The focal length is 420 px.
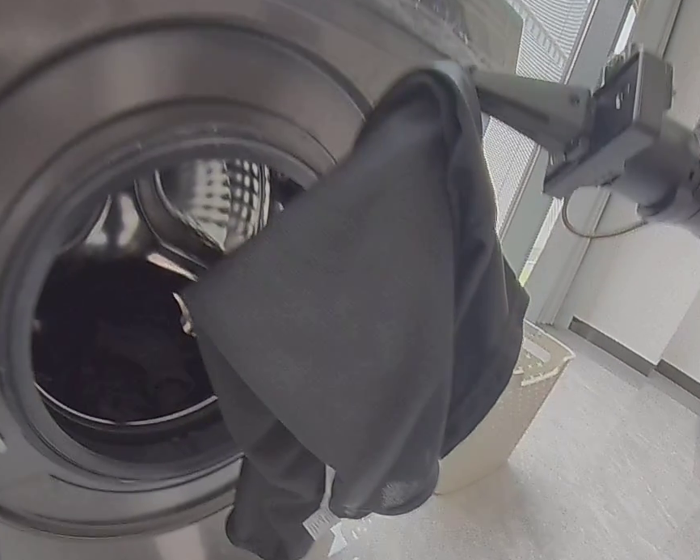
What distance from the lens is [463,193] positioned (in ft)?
0.661

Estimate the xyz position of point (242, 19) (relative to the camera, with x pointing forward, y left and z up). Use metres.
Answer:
(0.248, 0.067, 0.164)

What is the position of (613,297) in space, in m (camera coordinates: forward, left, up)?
(2.078, -1.448, -0.039)

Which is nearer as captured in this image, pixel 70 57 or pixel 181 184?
pixel 70 57

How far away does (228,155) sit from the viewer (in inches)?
11.29

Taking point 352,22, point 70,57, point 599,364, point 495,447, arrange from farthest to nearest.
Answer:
point 599,364 > point 495,447 > point 352,22 > point 70,57

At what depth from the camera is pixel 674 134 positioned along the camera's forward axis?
0.193 m

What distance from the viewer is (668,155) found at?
0.645ft

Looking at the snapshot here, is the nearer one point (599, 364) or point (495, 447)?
point (495, 447)

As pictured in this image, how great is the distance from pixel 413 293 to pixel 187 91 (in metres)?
0.189

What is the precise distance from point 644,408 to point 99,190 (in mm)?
2119

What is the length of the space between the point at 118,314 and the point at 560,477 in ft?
3.665

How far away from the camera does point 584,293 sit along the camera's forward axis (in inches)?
85.56

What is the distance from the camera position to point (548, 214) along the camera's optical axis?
1954mm

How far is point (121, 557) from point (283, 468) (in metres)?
0.270

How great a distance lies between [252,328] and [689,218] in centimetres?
26.1

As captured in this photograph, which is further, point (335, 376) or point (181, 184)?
point (181, 184)

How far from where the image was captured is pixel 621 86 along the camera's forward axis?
0.183m

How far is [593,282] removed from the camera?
7.012 feet

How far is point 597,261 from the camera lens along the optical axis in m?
2.109

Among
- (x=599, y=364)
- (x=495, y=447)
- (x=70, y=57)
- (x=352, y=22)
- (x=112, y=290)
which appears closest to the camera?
(x=70, y=57)

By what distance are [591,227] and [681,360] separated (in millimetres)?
1058

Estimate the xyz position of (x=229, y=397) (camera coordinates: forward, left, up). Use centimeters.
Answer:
(22.2, 6.8, -6.3)
